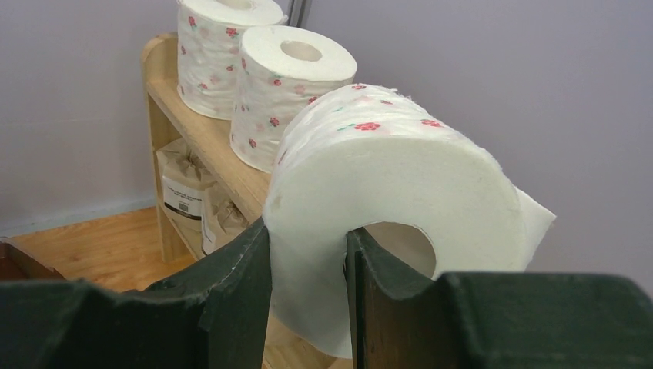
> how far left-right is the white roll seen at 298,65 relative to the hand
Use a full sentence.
The sideways correction needed to align the end effector with the white roll seen at 298,65 is 16 mm left.
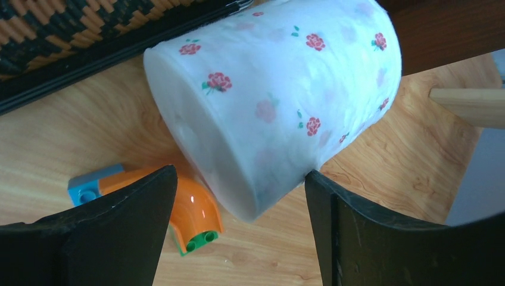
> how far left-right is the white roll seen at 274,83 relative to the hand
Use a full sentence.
The sideways correction needed to align the end effector with the white roll seen at 274,83 is 16 mm right.
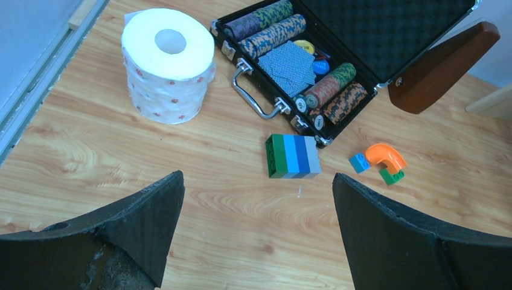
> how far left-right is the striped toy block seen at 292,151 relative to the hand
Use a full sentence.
The sideways correction needed to align the end effector with the striped toy block seen at 292,151 is 51 mm right.
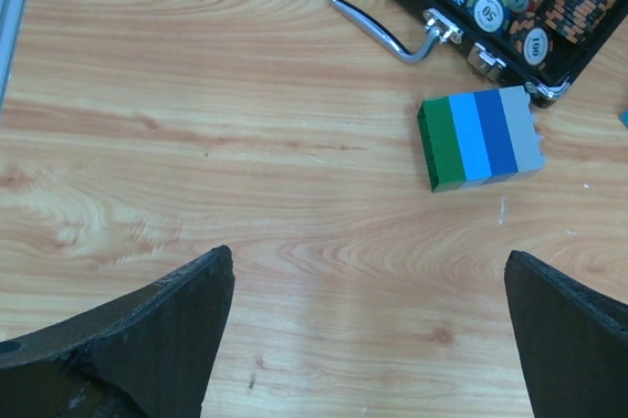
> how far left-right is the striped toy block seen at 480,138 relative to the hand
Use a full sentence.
The sideways correction needed to align the end effector with the striped toy block seen at 480,138 is 77 mm right.
